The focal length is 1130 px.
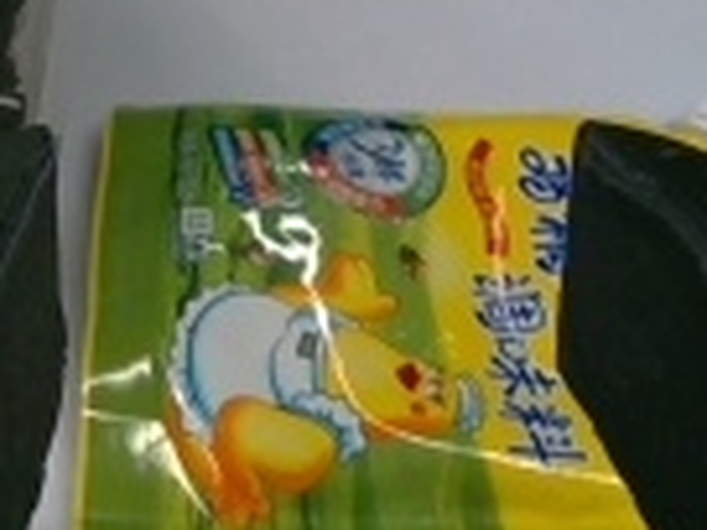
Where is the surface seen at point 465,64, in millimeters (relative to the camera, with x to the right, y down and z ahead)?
(37, -69, 387)

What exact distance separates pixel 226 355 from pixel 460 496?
6.5 cm

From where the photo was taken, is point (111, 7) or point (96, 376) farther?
point (111, 7)

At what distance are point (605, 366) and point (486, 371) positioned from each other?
0.675 feet

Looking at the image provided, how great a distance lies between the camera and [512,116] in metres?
0.357

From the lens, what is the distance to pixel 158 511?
0.883ft

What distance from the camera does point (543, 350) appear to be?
310mm

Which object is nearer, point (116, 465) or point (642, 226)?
point (642, 226)

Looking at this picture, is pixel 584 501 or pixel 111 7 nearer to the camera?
pixel 584 501

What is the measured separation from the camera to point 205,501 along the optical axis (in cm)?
27.0

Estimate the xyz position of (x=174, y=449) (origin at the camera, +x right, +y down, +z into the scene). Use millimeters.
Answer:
(-44, 44, 275)

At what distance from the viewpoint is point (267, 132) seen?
0.336 metres

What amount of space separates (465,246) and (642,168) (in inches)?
9.10

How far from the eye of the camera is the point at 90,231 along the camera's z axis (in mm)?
328

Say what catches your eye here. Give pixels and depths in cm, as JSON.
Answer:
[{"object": "green-yellow sauce pouch", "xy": [366, 340], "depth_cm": 29.5}]

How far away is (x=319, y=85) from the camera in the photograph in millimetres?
375

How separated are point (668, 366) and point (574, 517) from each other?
7.89 inches

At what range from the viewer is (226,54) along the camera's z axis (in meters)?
0.380
